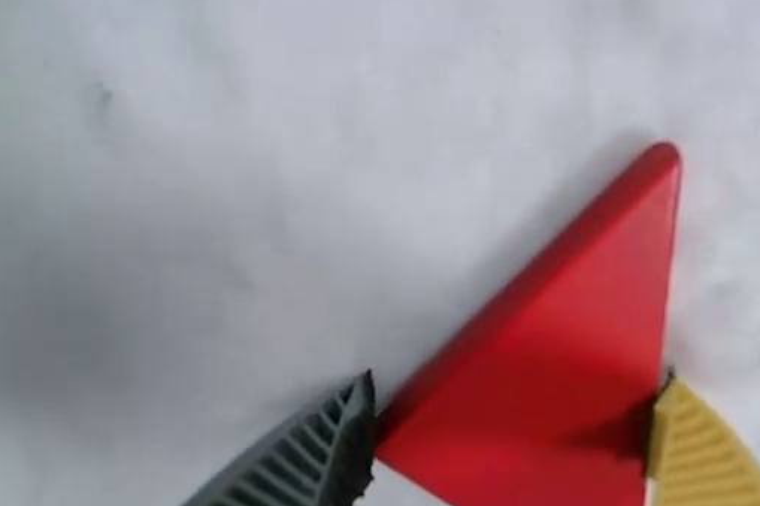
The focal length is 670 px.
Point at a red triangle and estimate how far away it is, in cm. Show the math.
Pixel: (520, 426)
Edges: (441, 352), (657, 378)
Span in pixels = √((657 - 441)² + (378 - 352)²) = 218 px
Real span ≈ 3.6 cm
Depth = focal length × real span / span in pixels = 670 × 3.6 / 218 = 11.1 cm
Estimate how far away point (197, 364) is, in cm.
11.6
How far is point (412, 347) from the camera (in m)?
0.114
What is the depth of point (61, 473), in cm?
12.6
